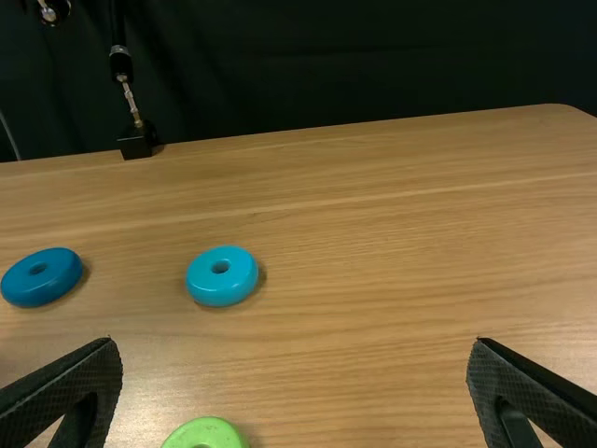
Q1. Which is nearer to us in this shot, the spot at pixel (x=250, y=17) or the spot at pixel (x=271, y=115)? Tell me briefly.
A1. The spot at pixel (x=250, y=17).

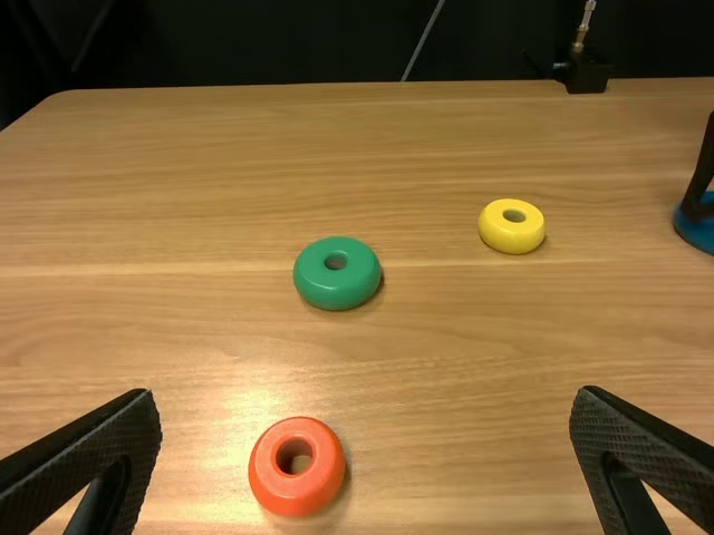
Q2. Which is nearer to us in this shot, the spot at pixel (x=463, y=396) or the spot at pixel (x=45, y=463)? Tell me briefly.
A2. The spot at pixel (x=45, y=463).

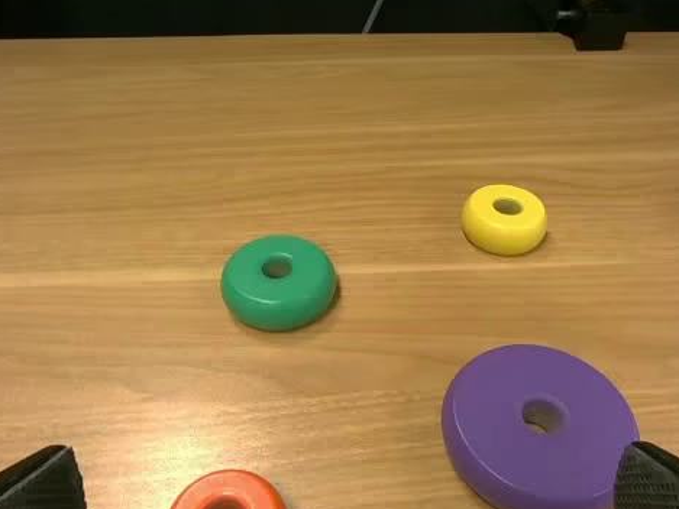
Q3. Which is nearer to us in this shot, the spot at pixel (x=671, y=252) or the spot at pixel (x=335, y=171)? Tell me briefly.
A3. The spot at pixel (x=671, y=252).

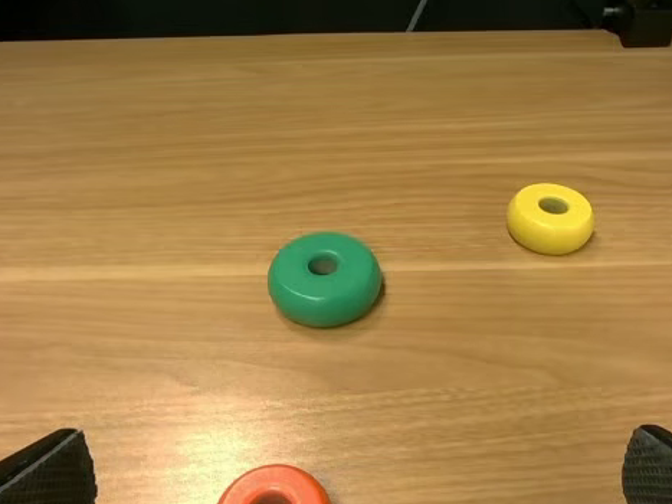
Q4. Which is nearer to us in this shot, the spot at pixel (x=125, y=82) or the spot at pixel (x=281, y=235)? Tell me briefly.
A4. The spot at pixel (x=281, y=235).

